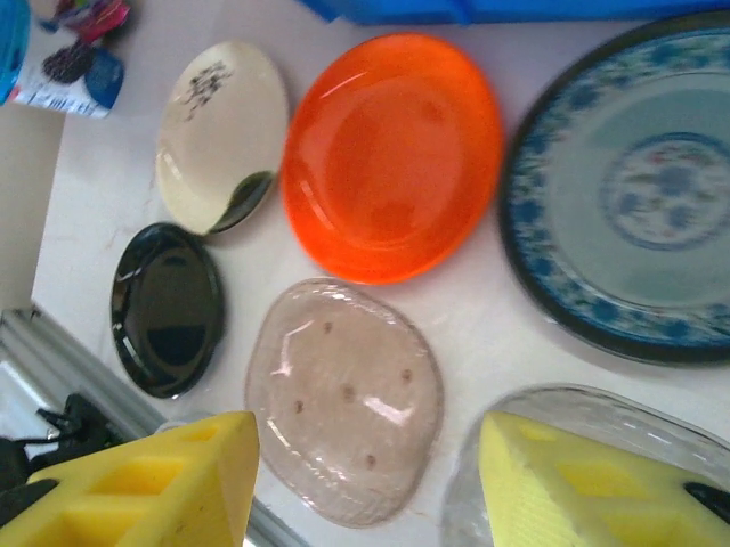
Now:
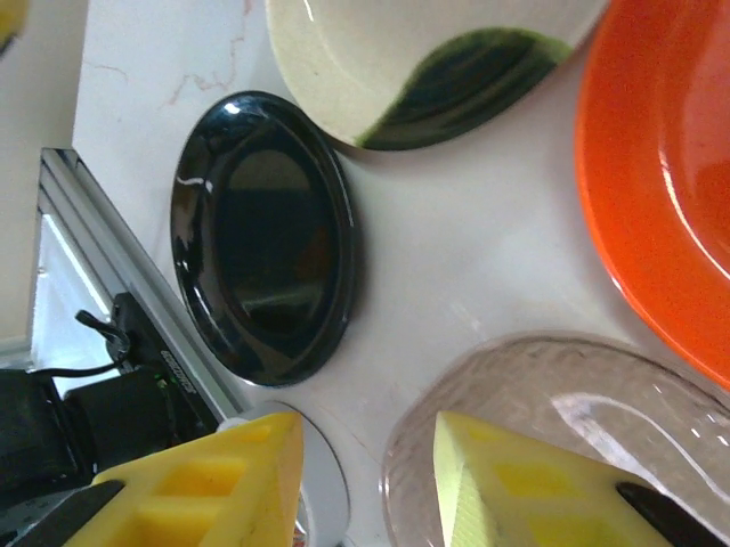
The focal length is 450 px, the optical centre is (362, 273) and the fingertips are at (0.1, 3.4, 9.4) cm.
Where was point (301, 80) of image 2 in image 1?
[179, 210]
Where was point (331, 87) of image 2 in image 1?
[193, 209]
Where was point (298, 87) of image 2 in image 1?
[178, 214]
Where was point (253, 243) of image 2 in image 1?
[163, 302]
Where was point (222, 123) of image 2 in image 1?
[142, 242]
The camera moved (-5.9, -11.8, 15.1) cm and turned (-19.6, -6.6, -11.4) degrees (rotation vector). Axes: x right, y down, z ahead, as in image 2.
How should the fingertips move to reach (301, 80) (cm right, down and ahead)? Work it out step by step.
Match in image 1: (179, 210)
Lens distortion: small
Without the rotation = (179, 210) rotated by (19.6, 6.6, 11.4) degrees = (251, 10)
Parallax in y = 10 - 80 = -70 px
Pixels from centre = 10 - 273 = -263 px
Depth = (focal length * move down - pixels from centre * move ahead) / parallax = (450 * (-11.8) - (-263) * 15.1) / (-70) = (-5310 - (-3971.3)) / (-70) = -1338.7 / (-70) = 19.1 cm
Right of the camera = (x - centre x) * depth / focal length = (301 - 362) * 19.1 / 450 = -2.6 cm
Down from the camera = (y - centre y) * depth / focal length = (80 - 273) * 19.1 / 450 = -8.2 cm
From the fingertips = (right, down, depth) - fingertips = (-2.6, -8.2, 19.1) - (0.1, 3.4, 9.4) = (-2.7, -11.6, 9.7) cm
Would the fingertips close on that exact spot? no
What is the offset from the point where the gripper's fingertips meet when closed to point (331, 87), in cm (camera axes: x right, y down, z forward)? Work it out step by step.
Match in image 1: (193, 209)
Lens distortion: small
Without the rotation = (193, 209) rotated by (19.6, 6.6, 11.4) degrees = (266, 12)
Parallax in y = 12 - 87 = -75 px
Pixels from centre = 12 - 273 = -261 px
Depth = (focal length * move down - pixels from centre * move ahead) / parallax = (450 * (-11.8) - (-261) * 15.1) / (-75) = (-5310 - (-3941.1)) / (-75) = -1368.9 / (-75) = 18.3 cm
Right of the camera = (x - centre x) * depth / focal length = (331 - 362) * 18.3 / 450 = -1.3 cm
Down from the camera = (y - centre y) * depth / focal length = (87 - 273) * 18.3 / 450 = -7.6 cm
From the fingertips = (right, down, depth) - fingertips = (-1.3, -7.6, 18.3) - (0.1, 3.4, 9.4) = (-1.4, -11.0, 8.9) cm
Would the fingertips close on that exact spot? no
